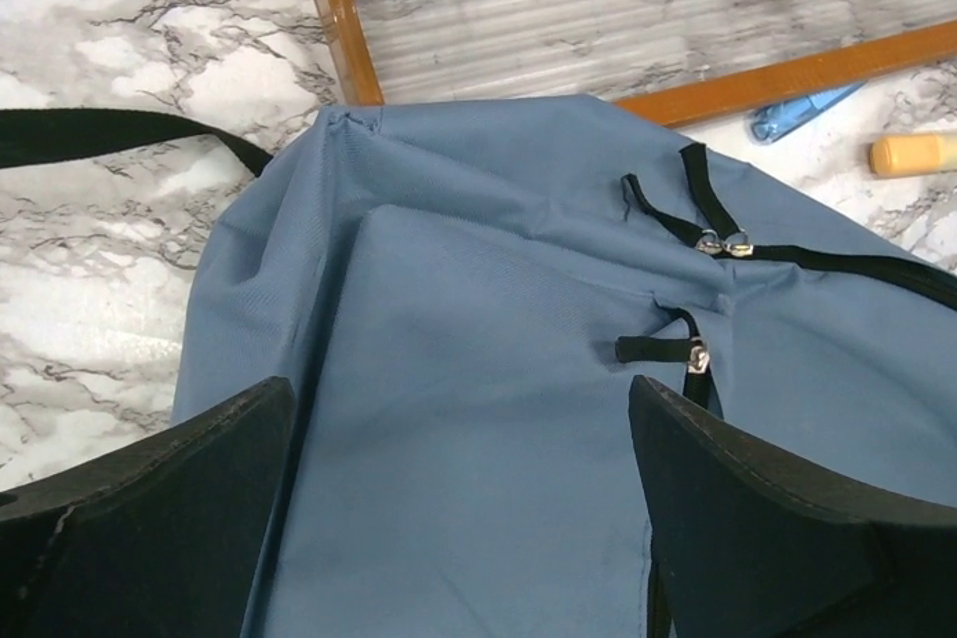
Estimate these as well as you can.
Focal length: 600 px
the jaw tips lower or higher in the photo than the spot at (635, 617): higher
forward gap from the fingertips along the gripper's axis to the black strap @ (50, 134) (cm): 15.0
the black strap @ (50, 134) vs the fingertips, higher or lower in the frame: higher
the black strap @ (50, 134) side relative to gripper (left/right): left
